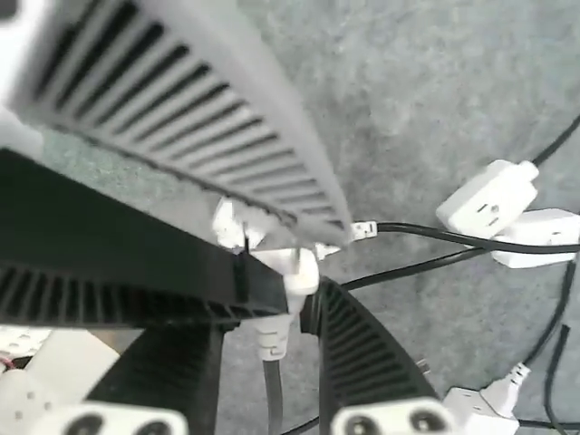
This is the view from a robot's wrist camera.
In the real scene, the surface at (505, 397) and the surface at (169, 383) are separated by 29.0 cm, point to point.
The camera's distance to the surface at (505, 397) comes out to 29.3 cm.
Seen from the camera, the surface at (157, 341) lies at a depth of 9.1 cm.
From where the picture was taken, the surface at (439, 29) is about 21.8 cm away.
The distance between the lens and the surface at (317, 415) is 29.4 cm.
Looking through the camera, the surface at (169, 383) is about 8.0 cm away.
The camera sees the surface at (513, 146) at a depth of 24.7 cm.
